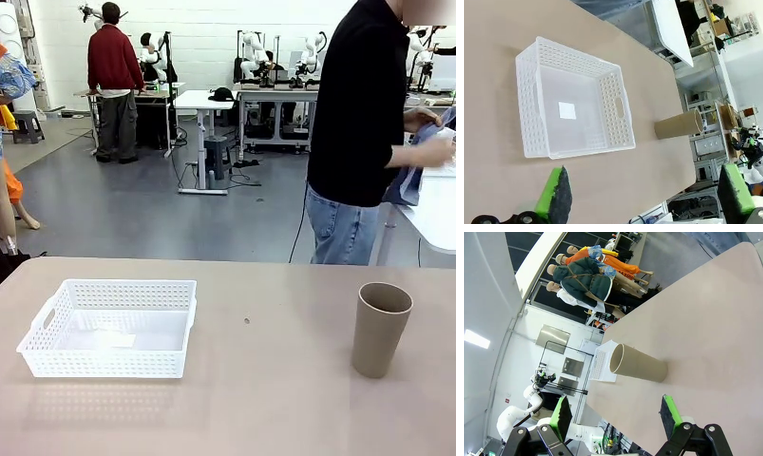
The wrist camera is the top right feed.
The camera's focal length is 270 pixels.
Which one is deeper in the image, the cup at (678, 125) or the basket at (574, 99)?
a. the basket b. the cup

b.

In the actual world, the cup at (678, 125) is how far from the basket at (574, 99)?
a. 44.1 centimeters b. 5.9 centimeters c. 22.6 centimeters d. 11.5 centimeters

a.

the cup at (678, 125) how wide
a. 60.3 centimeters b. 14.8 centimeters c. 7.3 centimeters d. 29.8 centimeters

c.

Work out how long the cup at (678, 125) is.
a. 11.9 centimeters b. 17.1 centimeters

b.

